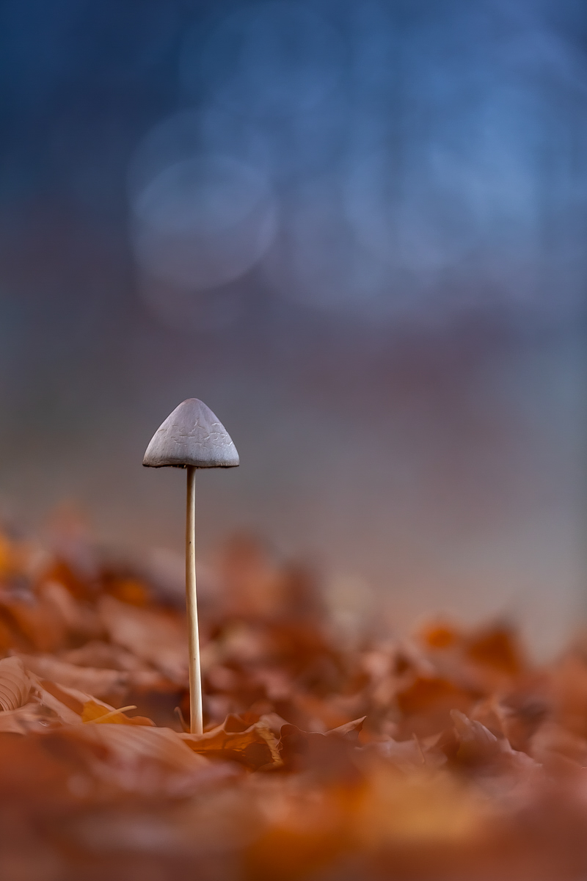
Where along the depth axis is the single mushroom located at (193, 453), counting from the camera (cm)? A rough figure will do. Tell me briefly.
Somewhere near 22cm.
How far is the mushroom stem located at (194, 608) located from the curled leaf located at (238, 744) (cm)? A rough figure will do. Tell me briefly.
Best guess: 4cm.
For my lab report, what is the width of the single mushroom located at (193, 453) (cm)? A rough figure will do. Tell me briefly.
Approximately 3cm.
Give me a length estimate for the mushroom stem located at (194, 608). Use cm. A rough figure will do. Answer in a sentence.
It's about 8cm long.
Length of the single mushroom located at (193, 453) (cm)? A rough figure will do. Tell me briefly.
Somewhere around 10cm.
